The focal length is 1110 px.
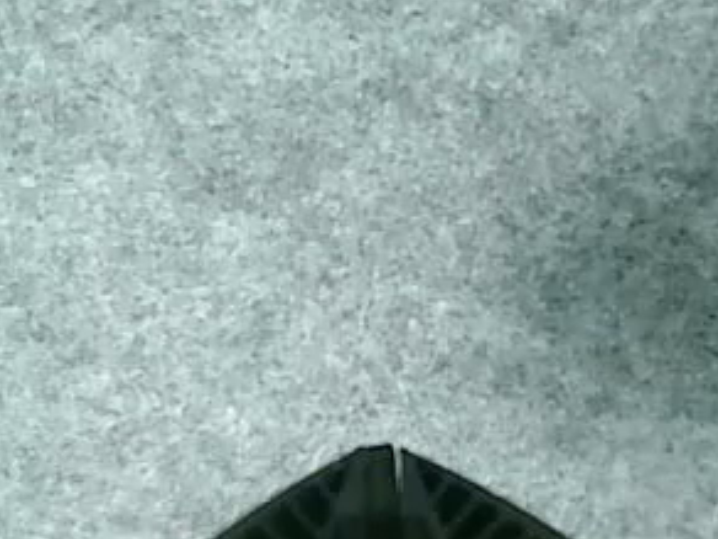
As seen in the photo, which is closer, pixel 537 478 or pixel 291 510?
pixel 291 510

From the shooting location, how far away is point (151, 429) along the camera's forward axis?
17.9 cm

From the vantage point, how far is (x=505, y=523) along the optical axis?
11.4cm

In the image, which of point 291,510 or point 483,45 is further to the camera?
point 483,45

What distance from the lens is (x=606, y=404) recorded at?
0.539 feet

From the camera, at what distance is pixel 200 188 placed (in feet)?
0.560

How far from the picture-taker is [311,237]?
0.553ft

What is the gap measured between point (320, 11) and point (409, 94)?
0.058 feet

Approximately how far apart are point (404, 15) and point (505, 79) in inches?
0.68

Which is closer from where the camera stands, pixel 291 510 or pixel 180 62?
pixel 291 510

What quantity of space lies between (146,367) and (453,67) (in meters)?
0.067

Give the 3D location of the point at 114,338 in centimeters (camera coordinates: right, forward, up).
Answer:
(-3.8, 17.7, -1.1)

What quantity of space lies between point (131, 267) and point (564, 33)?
0.074 metres

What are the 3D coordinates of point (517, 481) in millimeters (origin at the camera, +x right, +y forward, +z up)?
(24, 169, -33)

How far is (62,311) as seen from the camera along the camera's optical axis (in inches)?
7.00

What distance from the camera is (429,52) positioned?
161 mm

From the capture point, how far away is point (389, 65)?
0.533ft

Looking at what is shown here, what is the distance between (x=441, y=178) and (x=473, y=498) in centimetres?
5.9

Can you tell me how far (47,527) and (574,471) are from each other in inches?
3.36

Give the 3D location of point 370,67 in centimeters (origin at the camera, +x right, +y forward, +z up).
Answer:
(0.2, 16.3, 2.9)

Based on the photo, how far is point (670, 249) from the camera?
159 millimetres
